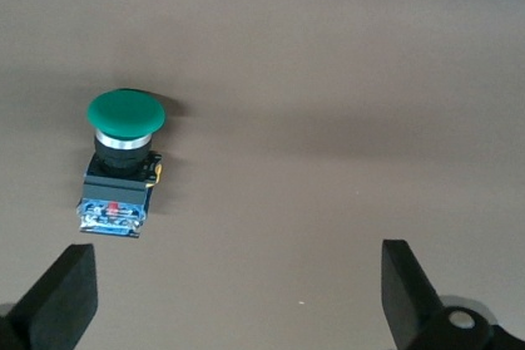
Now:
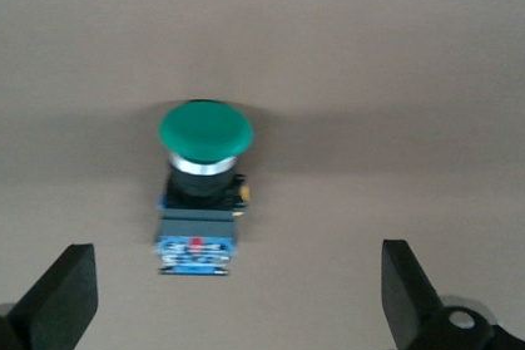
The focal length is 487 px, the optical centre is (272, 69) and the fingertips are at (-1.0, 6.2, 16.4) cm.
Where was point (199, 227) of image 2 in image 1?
[116, 194]
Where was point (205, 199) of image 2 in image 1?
[122, 170]
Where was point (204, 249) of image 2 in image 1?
[120, 212]
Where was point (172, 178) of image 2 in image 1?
[95, 150]
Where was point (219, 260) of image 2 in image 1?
[133, 224]
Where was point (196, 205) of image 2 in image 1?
[114, 174]
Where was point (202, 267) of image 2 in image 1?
[117, 229]
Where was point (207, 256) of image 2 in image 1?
[122, 219]
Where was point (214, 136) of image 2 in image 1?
[133, 117]
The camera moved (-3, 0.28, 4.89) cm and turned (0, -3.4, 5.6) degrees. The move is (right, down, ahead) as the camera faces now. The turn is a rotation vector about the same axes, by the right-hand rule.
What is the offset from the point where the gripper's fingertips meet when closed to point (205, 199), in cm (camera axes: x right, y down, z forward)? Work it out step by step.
In image 1: (122, 170)
Lens distortion: small
Without the rotation = (122, 170) rotated by (0, 3.4, -5.6) degrees = (163, 181)
Shift in x = 163 - 205 = -42 px
Pixels from centre = 163 - 272 = -109 px
Depth = (focal length * move right - pixels from centre * move ahead) / shift = (487 * (-3) - (-109) * 4.89) / (-42) = (-1461 - (-533.01)) / (-42) = -927.99 / (-42) = 22.1 cm
Right of the camera = (x - centre x) * depth / focal length = (205 - 272) * 22.1 / 487 = -3.0 cm
Down from the camera = (y - centre y) * depth / focal length = (199 - 69) * 22.1 / 487 = 5.9 cm
Offset = (right, down, depth) - fingertips = (-3.0, 5.9, 22.1) - (-1.0, 6.2, 16.4) = (-2.0, -0.3, 5.7) cm
Between the fingers? no
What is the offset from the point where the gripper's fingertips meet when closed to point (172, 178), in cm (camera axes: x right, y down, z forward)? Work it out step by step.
In image 1: (95, 150)
Lens distortion: small
Without the rotation = (95, 150) rotated by (0, 3.4, -5.6) degrees = (136, 164)
Shift in x = 136 - 172 = -36 px
Pixels from centre = 136 - 272 = -136 px
Depth = (focal length * move right - pixels from centre * move ahead) / shift = (487 * (-3) - (-136) * 4.89) / (-36) = (-1461 - (-665.04)) / (-36) = -795.96 / (-36) = 22.1 cm
Right of the camera = (x - centre x) * depth / focal length = (172 - 272) * 22.1 / 487 = -4.5 cm
Down from the camera = (y - centre y) * depth / focal length = (178 - 69) * 22.1 / 487 = 4.9 cm
Offset = (right, down, depth) - fingertips = (-4.5, 4.9, 22.1) - (-1.0, 6.2, 16.4) = (-3.5, -1.3, 5.7) cm
Between the fingers? no
